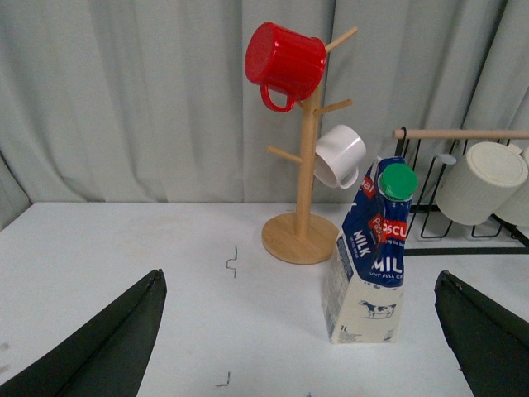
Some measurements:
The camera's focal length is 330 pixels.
- If I tell the robot to shift its gripper rightward in the camera frame, will that help it reach the green cap at (399, 182)?
= yes
- Imagine showing someone this image flipped left-to-right; which object would they see farther left, the green cap at (399, 182) or the wooden mug tree at (300, 237)?
= the green cap
- Would the green cap at (399, 182) need a longer hook than the wooden mug tree at (300, 237) to pull it in to the camera?
= no
